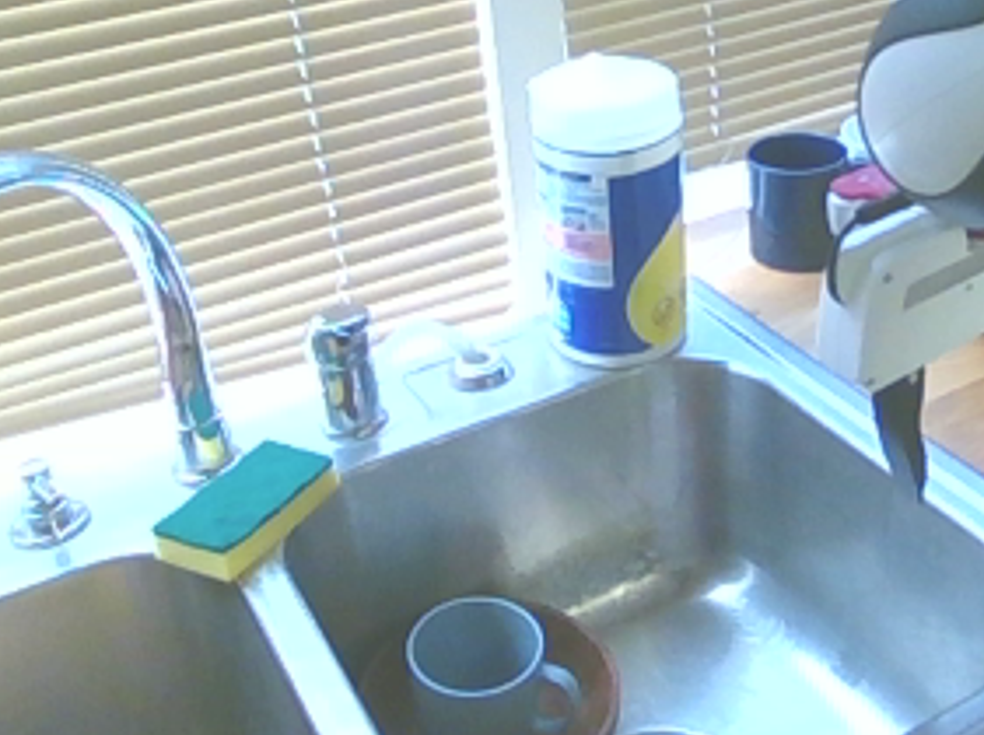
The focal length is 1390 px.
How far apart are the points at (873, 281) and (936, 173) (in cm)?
13.6
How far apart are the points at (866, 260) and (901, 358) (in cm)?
6.5
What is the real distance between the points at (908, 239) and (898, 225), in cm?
1.3
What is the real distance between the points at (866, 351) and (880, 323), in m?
0.016
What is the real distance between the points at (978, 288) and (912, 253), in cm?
6.2
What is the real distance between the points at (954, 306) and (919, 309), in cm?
2.6
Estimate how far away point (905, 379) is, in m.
0.723
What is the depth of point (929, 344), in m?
0.714
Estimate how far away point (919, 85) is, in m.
0.545
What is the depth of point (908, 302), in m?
0.695
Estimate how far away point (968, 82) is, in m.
0.529
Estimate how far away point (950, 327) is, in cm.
72.0
